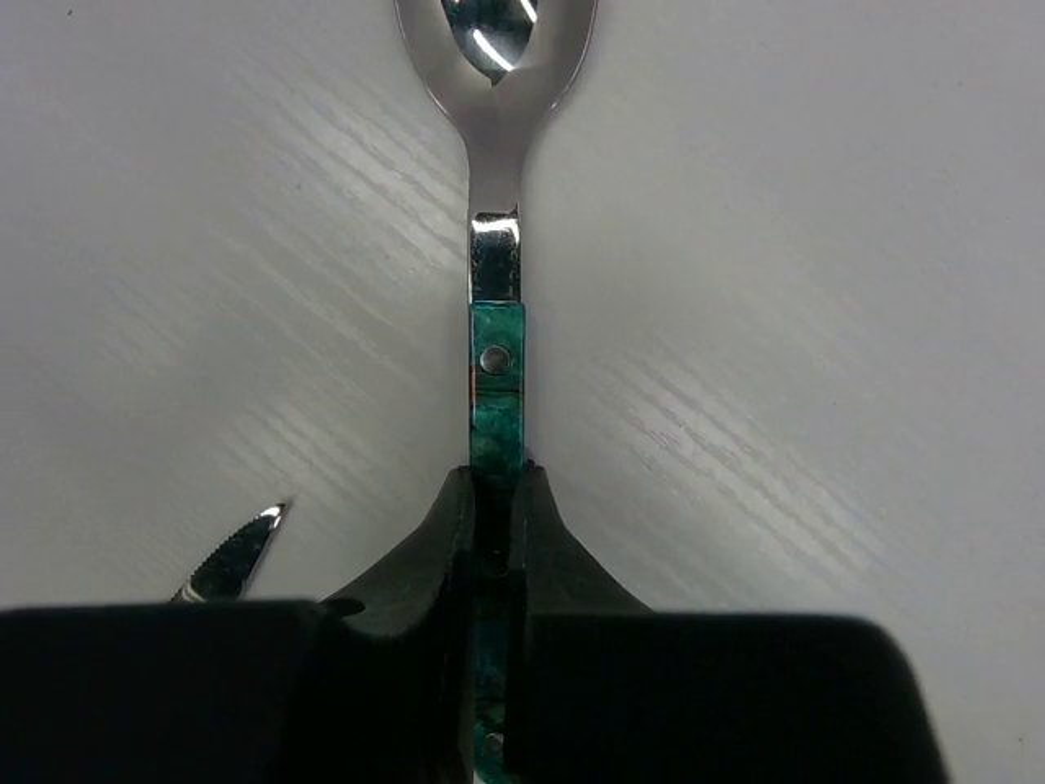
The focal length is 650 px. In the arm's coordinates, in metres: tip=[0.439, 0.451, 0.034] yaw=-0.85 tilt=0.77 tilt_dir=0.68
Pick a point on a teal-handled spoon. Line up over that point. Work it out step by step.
Teal-handled spoon: pixel (495, 363)
Going straight down, the gripper lands at: (503, 479)
Gap right in the image ≈ -0.001 m
Gap up in the image ≈ 0.028 m
Image right, in the arm's axes = (cos(yaw), sin(yaw)) = (cos(-0.85), sin(-0.85)) = (0.660, -0.751)
Image up, in the arm's axes = (-sin(yaw), cos(yaw)) = (0.751, 0.660)
Move = gap right · image right + gap up · image up = -0.001 · (0.660, -0.751) + 0.028 · (0.751, 0.660) = (0.020, 0.019) m
Goal = tip + move = (0.439, 0.451) + (0.020, 0.019) = (0.459, 0.470) m
Distance to move = √(0.020² + 0.019²) = 0.028 m
Already lined up (within 0.02 m)? 0.028 ≥ 0.02, so no
